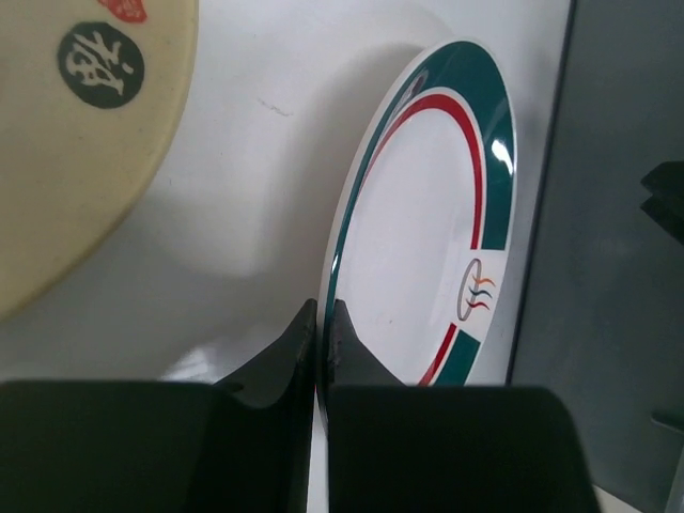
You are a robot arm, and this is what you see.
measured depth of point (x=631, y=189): 315 mm
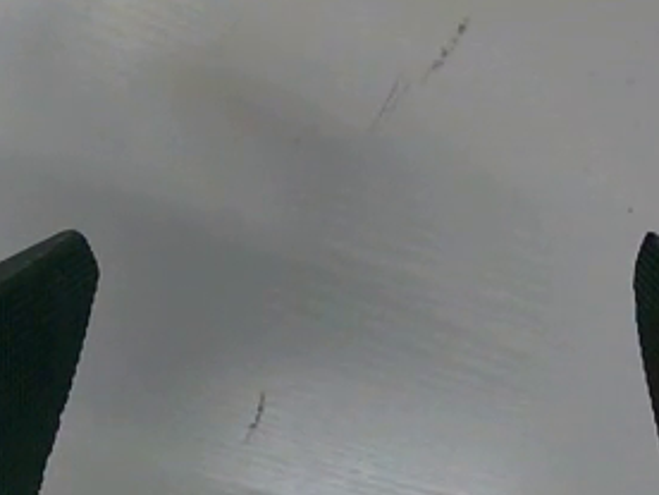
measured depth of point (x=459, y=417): 327 mm
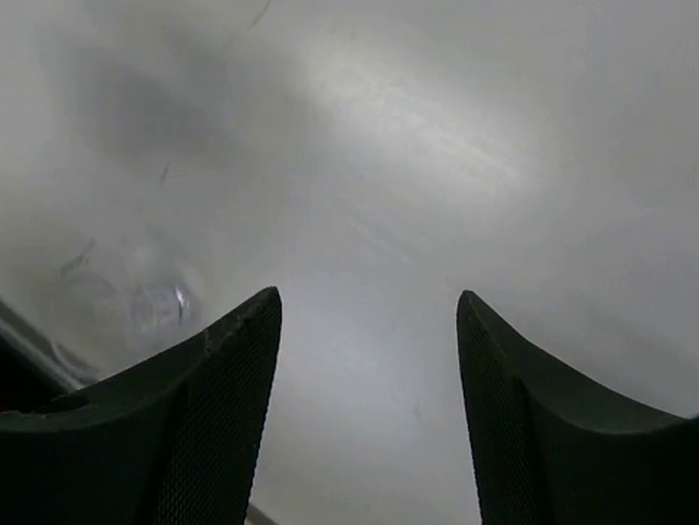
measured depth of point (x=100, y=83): 430 mm
